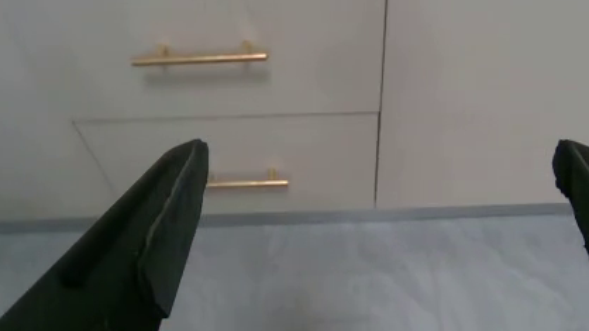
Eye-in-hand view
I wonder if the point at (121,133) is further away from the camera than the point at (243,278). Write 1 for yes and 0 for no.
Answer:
0
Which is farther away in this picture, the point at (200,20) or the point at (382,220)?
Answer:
the point at (382,220)
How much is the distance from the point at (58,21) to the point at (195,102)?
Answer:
17.1 centimetres
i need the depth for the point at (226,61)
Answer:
52.8 centimetres
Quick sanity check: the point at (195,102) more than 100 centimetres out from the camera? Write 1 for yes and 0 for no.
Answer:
0
